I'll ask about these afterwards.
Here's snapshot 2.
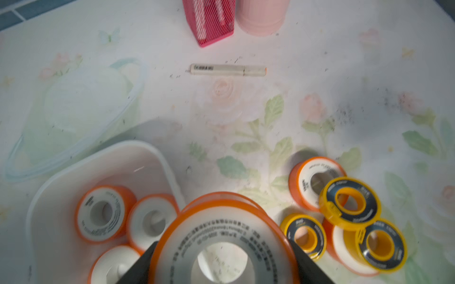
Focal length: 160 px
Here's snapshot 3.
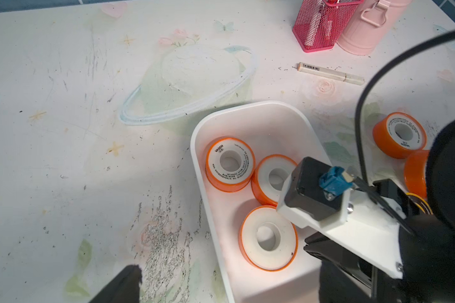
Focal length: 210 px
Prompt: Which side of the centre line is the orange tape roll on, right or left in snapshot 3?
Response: right

